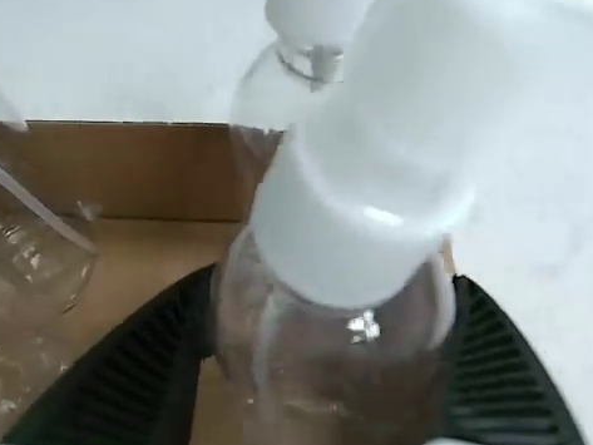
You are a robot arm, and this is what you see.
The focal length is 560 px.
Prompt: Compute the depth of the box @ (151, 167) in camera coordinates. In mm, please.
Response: About 185 mm

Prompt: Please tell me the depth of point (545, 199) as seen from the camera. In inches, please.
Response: About 8.9 in

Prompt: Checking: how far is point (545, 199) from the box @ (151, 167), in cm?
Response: About 15.1 cm

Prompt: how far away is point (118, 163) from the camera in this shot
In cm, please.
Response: About 18.4 cm

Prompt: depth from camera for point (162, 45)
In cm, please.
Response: About 27.6 cm

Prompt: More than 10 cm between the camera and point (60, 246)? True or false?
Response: True

